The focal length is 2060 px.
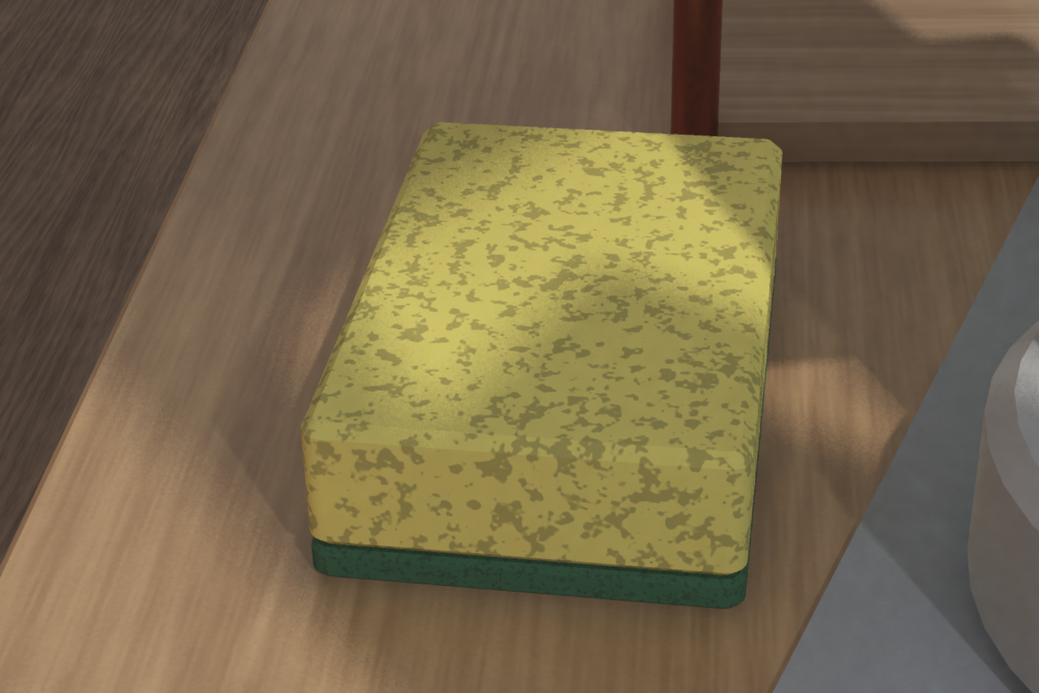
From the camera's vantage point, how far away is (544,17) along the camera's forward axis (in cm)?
52.2

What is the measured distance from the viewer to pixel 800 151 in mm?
450

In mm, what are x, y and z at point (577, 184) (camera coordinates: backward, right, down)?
(-383, 11, -30)

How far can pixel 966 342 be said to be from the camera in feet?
1.276

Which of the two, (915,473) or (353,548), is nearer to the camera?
(353,548)

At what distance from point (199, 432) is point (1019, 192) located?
185 millimetres

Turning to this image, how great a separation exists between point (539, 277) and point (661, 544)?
58mm

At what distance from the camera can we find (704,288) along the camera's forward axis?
0.351 metres

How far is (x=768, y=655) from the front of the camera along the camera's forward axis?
1.040ft

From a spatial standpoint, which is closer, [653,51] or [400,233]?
[400,233]

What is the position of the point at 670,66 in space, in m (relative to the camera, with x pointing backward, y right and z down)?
(-0.496, 0.036, -0.067)

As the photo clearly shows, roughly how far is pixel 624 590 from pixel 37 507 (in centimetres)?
10.3

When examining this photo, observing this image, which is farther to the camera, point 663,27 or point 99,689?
point 663,27

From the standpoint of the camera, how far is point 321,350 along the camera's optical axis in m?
0.392

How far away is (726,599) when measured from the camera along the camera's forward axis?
1.063 ft

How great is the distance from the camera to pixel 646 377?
328mm

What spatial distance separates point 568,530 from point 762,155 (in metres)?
0.103

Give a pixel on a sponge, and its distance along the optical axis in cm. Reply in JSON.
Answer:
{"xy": [554, 369], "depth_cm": 33.1}
